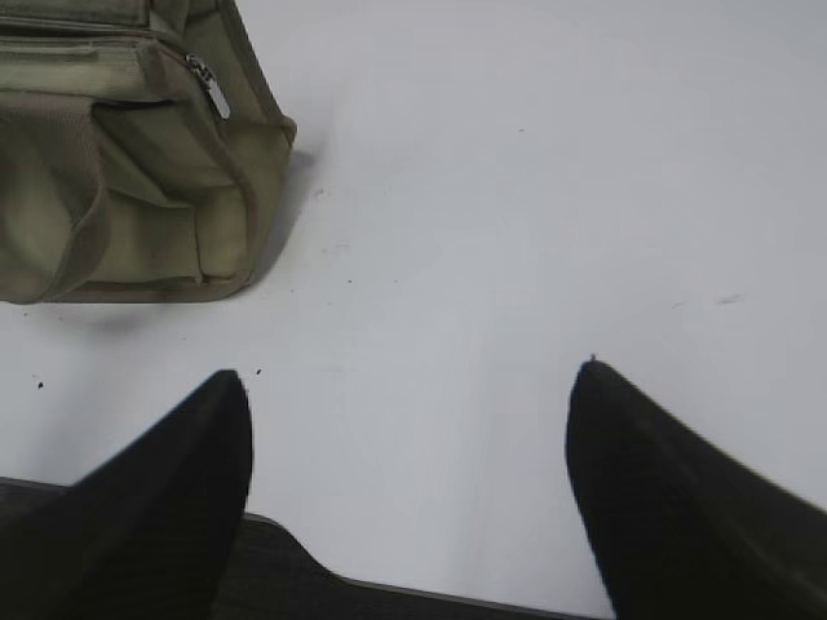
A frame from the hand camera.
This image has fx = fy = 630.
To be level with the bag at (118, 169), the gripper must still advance 27 centimeters.
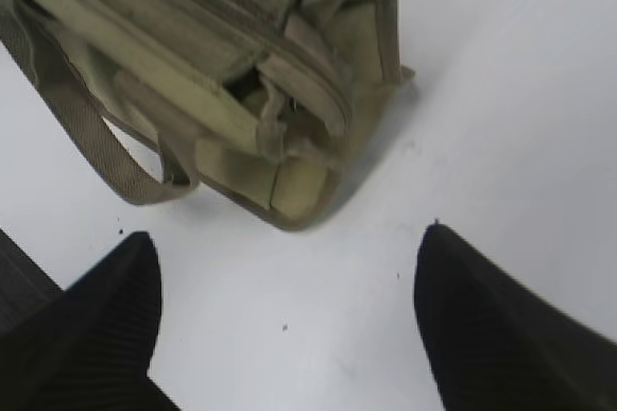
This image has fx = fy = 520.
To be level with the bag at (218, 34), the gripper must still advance 17 centimeters.
